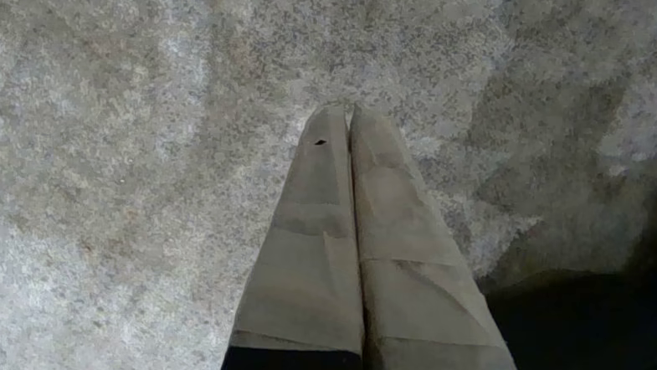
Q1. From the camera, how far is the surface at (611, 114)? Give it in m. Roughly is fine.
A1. Roughly 0.44 metres from the viewpoint.

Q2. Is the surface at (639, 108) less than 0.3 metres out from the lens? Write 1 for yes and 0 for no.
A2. 0

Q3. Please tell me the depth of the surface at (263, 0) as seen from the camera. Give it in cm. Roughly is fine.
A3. Around 40 centimetres.

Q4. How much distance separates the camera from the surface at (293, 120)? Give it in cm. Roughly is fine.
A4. Roughly 44 centimetres from the viewpoint.

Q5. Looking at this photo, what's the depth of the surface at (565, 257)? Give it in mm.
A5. The camera is 501 millimetres from the surface at (565, 257).

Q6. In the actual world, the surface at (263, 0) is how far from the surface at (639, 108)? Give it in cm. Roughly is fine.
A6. It comes to 31 centimetres.

